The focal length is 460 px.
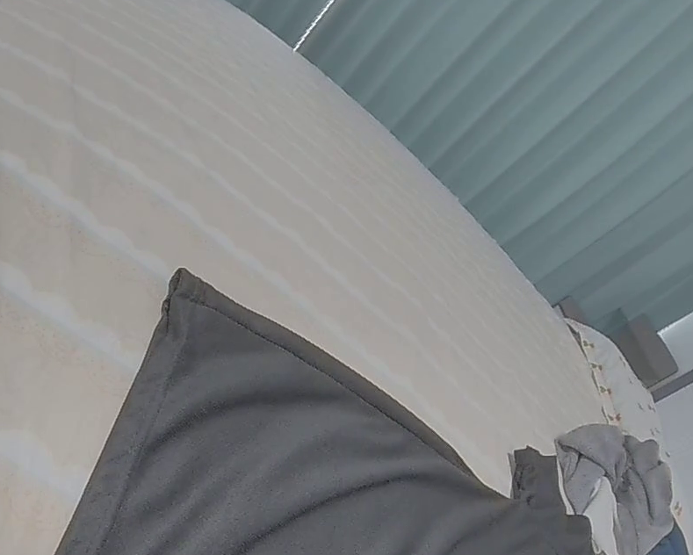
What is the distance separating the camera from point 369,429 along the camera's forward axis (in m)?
0.32

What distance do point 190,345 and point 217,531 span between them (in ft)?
0.35

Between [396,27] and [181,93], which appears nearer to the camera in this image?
[181,93]

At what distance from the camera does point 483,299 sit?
2.739 ft

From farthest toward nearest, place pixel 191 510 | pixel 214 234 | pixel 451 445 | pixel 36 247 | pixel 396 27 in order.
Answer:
pixel 396 27, pixel 451 445, pixel 214 234, pixel 36 247, pixel 191 510

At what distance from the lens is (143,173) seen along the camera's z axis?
1.109 ft

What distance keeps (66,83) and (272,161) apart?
0.24 m

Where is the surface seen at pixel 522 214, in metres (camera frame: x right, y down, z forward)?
(0.627, -0.241, 1.712)

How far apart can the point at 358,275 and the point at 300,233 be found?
7.7cm

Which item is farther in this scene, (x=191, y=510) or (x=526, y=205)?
(x=526, y=205)

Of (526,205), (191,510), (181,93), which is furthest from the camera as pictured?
(526,205)

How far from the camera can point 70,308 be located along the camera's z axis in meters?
0.21

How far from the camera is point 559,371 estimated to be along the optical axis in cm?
98.9

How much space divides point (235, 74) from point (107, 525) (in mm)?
692

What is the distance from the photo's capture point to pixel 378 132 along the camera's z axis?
3.807 ft

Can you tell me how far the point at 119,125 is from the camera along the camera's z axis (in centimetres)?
36.6

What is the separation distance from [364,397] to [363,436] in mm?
38

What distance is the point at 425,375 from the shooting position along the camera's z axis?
1.507ft

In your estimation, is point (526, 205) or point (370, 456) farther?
point (526, 205)

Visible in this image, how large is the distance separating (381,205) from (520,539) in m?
0.49

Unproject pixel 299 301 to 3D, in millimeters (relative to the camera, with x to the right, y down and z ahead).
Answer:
(-38, 19, 374)

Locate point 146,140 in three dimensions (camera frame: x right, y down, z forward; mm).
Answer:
(-162, -126, 377)

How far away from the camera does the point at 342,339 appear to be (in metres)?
0.39
